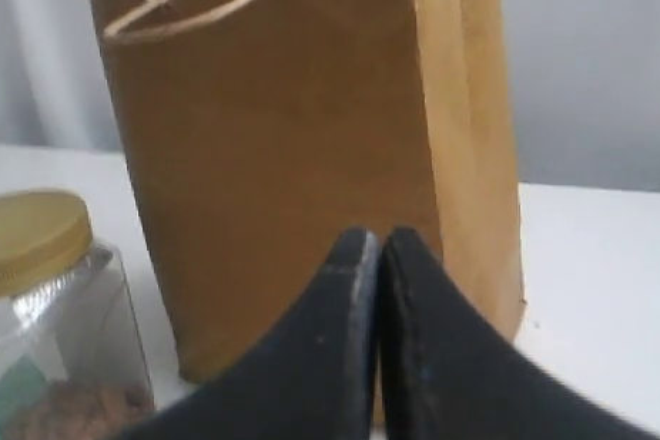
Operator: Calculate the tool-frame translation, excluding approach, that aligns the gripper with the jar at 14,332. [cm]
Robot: The sideways and vertical offset from the gripper's axis to the jar at 14,332 is 16.9 cm left and 14.0 cm down.
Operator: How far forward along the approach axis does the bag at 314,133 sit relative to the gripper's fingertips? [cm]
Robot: Close to 23.4 cm.
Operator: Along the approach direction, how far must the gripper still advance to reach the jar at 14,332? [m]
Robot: About 0.183 m.
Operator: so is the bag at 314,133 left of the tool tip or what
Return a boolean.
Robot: true
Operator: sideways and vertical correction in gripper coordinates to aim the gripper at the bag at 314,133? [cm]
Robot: The gripper should go 2.7 cm left and 5.9 cm down.
